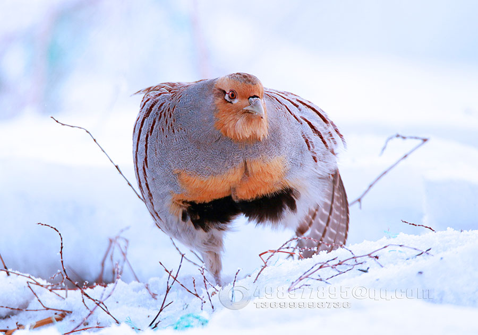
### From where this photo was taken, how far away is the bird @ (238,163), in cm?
About 46.0cm from the camera.

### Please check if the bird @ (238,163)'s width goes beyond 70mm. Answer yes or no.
yes

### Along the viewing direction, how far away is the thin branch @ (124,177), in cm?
Maybe 53.7cm.

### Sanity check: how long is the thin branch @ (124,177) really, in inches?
It's 6.9in long.

